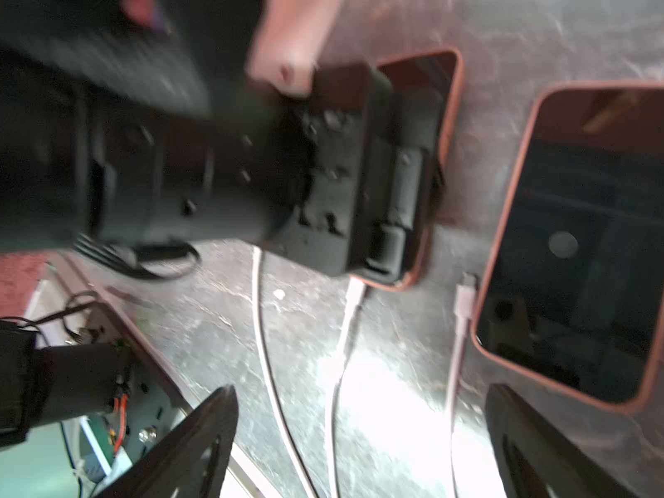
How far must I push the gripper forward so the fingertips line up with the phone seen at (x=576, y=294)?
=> Roughly 2.0 in.
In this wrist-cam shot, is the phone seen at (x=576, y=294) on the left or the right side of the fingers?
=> Right, I think.
